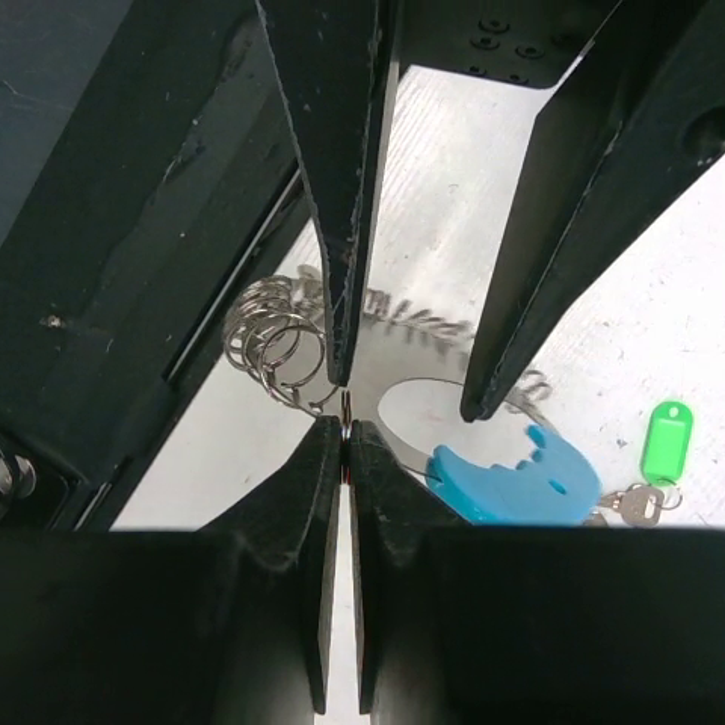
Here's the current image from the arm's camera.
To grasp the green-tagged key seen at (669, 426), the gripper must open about 2 cm.
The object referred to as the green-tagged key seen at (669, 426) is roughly 5 cm long.
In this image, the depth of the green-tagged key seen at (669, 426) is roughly 33 cm.
